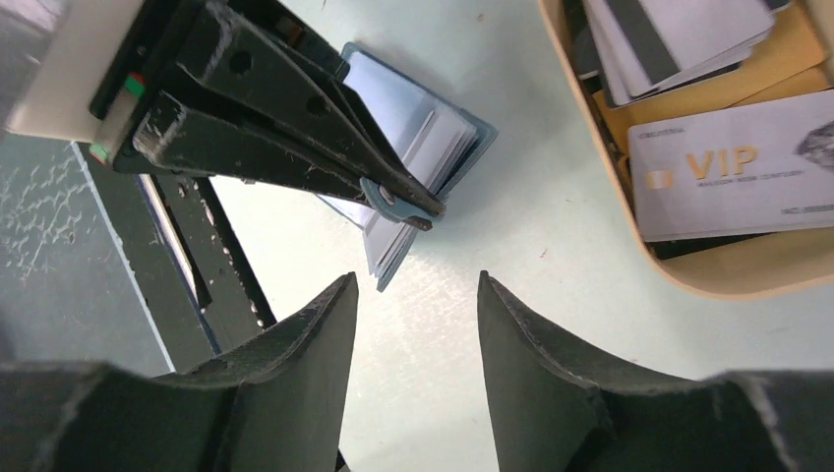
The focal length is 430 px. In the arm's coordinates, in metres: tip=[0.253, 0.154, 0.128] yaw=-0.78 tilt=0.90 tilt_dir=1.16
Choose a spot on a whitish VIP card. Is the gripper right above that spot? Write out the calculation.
Whitish VIP card: pixel (734, 164)
Where the gripper would land: (497, 251)
Offset right in the picture ~ 0.113 m
Offset up in the picture ~ 0.047 m
Picture right, in the arm's axes = (cos(yaw), sin(yaw)) = (cos(-0.78), sin(-0.78)) = (0.711, -0.703)
Picture up, in the arm's axes = (-sin(yaw), cos(yaw)) = (0.703, 0.711)
Move = offset right * picture right + offset up * picture up = 0.113 * (0.711, -0.703) + 0.047 * (0.703, 0.711) = (0.113, -0.046) m
Target = tip + move = (0.253, 0.154) + (0.113, -0.046) = (0.366, 0.108) m
Distance to move = sqrt(0.113**2 + (-0.046)**2) = 0.122 m
Lined up (within 0.02 m)? 0.122 >= 0.02, so no
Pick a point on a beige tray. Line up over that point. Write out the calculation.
Beige tray: pixel (765, 265)
Where the gripper would land: (497, 251)
Offset right in the picture ~ 0.126 m
Offset up in the picture ~ 0.002 m
Picture right, in the arm's axes = (cos(yaw), sin(yaw)) = (cos(-0.78), sin(-0.78)) = (0.711, -0.703)
Picture up, in the arm's axes = (-sin(yaw), cos(yaw)) = (0.703, 0.711)
Move = offset right * picture right + offset up * picture up = 0.126 * (0.711, -0.703) + 0.002 * (0.703, 0.711) = (0.091, -0.087) m
Target = tip + move = (0.253, 0.154) + (0.091, -0.087) = (0.344, 0.067) m
Distance to move = sqrt(0.091**2 + (-0.087)**2) = 0.126 m
Already lined up (within 0.02 m)? 0.126 >= 0.02, so no
